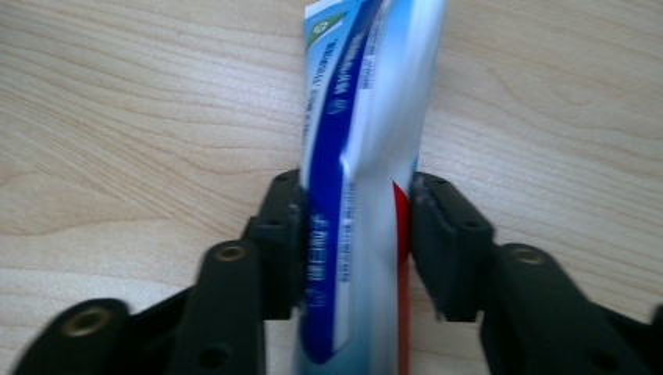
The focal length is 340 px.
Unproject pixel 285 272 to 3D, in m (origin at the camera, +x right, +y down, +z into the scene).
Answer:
(-0.010, 0.019, 0.075)

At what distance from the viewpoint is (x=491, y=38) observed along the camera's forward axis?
0.14m

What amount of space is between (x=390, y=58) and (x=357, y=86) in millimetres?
11

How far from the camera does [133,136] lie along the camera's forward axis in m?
0.13

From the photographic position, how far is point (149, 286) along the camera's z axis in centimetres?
12.1

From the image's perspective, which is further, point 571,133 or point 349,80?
point 571,133

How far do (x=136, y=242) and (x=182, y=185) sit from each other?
26mm

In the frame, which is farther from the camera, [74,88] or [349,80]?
[74,88]

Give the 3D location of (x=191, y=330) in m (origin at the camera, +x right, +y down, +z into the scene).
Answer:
(-0.021, 0.022, 0.052)

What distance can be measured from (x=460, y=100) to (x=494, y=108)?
0.53 inches

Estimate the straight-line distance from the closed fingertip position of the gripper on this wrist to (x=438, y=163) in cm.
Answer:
3.8

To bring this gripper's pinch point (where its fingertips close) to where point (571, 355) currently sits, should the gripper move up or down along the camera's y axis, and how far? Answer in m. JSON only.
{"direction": "down", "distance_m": 0.017}

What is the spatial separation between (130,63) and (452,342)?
162 mm

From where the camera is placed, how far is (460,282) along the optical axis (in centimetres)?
7.3

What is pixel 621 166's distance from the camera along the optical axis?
4.95 inches

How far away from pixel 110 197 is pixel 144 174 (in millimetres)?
15

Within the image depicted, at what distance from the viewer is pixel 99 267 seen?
12.2cm

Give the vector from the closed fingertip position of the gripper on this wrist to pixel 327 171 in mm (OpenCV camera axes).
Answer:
(-10, -11, -27)

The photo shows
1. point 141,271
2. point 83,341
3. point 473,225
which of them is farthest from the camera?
point 141,271

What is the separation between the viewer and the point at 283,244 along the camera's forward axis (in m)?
0.07

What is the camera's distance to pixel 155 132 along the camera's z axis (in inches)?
5.17

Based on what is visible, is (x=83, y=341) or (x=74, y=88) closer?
(x=83, y=341)

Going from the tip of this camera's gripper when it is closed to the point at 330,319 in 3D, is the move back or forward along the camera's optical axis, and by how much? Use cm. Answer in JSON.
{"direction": "back", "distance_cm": 3.4}

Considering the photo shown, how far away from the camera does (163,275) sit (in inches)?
4.78

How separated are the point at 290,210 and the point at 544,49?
0.12 metres

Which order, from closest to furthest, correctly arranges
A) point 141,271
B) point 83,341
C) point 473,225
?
point 83,341
point 473,225
point 141,271

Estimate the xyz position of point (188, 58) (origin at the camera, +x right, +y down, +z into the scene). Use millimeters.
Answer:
(-58, -52, 137)
